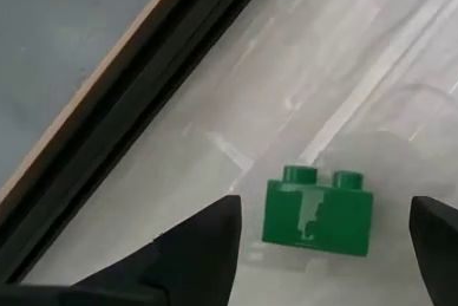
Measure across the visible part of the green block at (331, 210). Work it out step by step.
Physical span: about 3.3 cm
Opposite edges: (266, 203), (371, 215)
Apparent span = sqrt((371 - 266)^2 + (215 - 203)^2) = 106 px
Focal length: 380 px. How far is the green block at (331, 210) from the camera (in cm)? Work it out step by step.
Depth = focal length * physical span / apparent span = 380 * 3.3 / 106 = 11.8 cm
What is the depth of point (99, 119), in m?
0.160
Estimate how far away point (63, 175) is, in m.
0.164
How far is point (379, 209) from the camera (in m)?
0.149
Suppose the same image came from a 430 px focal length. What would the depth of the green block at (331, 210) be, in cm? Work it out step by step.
Depth = focal length * physical span / apparent span = 430 * 3.3 / 106 = 13.4 cm
